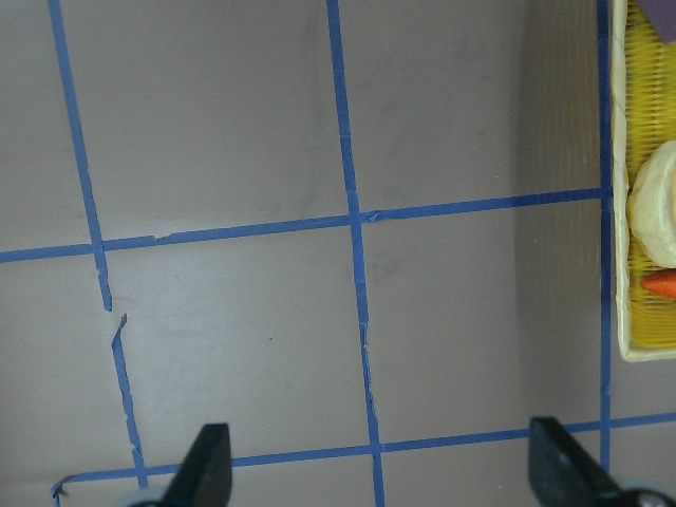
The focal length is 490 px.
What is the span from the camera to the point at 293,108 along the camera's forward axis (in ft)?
1.46

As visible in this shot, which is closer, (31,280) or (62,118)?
(62,118)

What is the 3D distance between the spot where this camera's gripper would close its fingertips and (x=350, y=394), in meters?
0.35

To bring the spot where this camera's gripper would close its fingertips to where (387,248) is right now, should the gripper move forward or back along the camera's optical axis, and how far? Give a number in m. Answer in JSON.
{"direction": "forward", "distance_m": 0.309}

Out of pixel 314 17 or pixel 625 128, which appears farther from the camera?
pixel 314 17

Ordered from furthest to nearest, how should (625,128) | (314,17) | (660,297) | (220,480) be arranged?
(660,297)
(314,17)
(625,128)
(220,480)

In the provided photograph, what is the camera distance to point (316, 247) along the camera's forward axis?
18.45 inches

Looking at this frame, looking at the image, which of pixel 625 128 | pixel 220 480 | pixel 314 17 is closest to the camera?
pixel 220 480

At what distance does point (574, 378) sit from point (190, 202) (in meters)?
0.41

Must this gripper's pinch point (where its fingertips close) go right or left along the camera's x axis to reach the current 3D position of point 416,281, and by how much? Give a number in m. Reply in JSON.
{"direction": "right", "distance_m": 0.062}

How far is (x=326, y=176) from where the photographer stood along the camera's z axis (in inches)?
17.98

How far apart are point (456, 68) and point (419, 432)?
1.168 ft

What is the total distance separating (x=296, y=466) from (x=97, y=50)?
442 mm

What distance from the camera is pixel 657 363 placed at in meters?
0.49

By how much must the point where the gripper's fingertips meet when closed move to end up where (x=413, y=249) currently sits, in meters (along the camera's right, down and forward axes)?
(0.058, -0.061, 0.309)

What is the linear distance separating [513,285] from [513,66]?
0.20 meters

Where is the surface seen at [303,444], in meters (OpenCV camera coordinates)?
(-0.038, 0.196, 0.506)

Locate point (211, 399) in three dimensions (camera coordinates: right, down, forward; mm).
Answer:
(-130, 148, 498)

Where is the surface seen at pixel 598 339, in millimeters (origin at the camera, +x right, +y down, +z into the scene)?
(256, 85, 487)

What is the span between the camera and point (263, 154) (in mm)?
453

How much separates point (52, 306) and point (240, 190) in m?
0.22

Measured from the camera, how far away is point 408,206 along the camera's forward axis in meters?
0.46

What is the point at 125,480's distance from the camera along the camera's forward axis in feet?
1.69

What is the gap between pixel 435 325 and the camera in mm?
483

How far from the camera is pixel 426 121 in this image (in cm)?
44.9

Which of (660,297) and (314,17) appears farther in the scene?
(660,297)

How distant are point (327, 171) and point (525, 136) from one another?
0.605 feet
